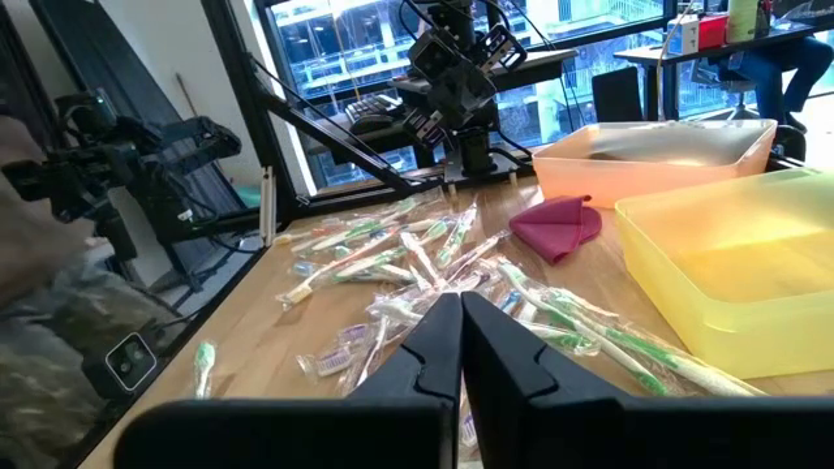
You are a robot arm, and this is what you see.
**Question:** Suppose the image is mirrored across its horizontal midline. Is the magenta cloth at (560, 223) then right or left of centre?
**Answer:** right

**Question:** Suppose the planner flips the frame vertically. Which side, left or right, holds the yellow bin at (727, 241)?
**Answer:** right

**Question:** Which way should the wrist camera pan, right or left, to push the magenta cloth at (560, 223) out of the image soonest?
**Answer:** left

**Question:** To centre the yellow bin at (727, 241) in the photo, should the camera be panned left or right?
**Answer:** right

